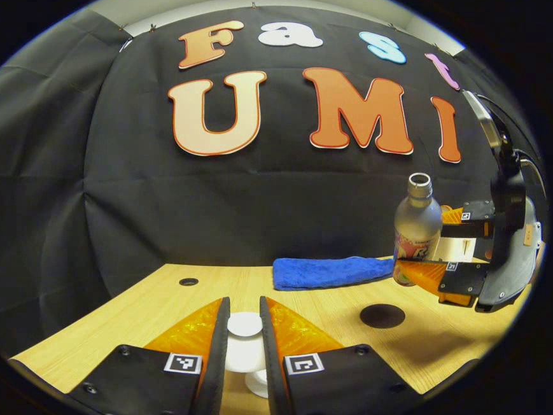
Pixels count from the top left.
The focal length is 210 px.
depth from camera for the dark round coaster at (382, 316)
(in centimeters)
around 32.4 cm
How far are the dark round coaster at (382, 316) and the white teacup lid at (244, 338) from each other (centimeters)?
around 37.7 cm
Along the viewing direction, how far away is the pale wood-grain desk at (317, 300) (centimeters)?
around 43.5 cm
